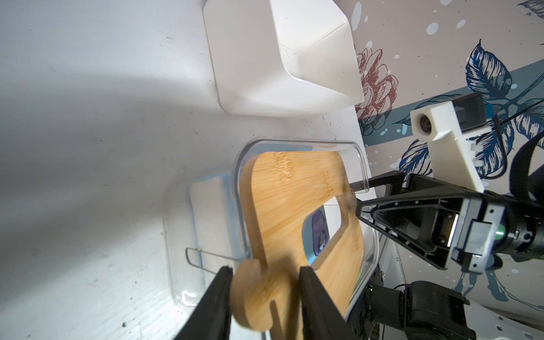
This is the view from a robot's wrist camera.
As seen in the photo, which lies farther from the camera: point [148, 184] or point [244, 59]?
Answer:
Point [244, 59]
Is point [414, 317] nearer the camera than point [259, 44] is?
Answer:
No
Which one is closer to the lens, point [335, 294] or point [139, 79], in this image?
Answer:
Point [335, 294]
Say whether point [244, 61] is located less than 17 inches from the camera that shot this.
Answer:
Yes
Point [335, 294] to point [259, 44], how far? (in inches)
Answer:
Approx. 7.4 inches
